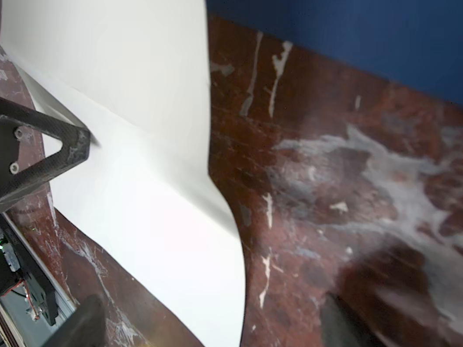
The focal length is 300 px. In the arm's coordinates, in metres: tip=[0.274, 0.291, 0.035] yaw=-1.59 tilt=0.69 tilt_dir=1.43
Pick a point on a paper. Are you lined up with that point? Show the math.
Paper: at (102, 34)
Where the gripper would land if lowered vertically: (259, 253)
Error right in the image ≈ -0.089 m
Error up in the image ≈ 0.072 m
Image right, in the arm's axes = (cos(yaw), sin(yaw)) = (cos(-1.59), sin(-1.59)) = (-0.019, -1.000)
Image up, in the arm's axes = (-sin(yaw), cos(yaw)) = (1.000, -0.019)
Move = error right · image right + error up · image up = -0.089 · (-0.019, -1.000) + 0.072 · (1.000, -0.019) = (0.074, 0.088) m
Goal = tip + move = (0.274, 0.291) + (0.074, 0.088) = (0.348, 0.379) m
Distance to move = √(0.074² + 0.088²) = 0.115 m
Lined up (within 0.02 m)? 0.115 ≥ 0.02, so no
